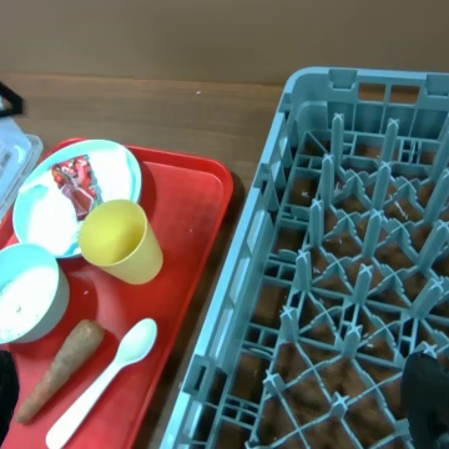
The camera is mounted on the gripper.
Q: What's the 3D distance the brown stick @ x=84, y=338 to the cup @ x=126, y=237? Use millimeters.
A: roughly 115 mm
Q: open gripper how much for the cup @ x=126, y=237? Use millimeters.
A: roughly 75 mm
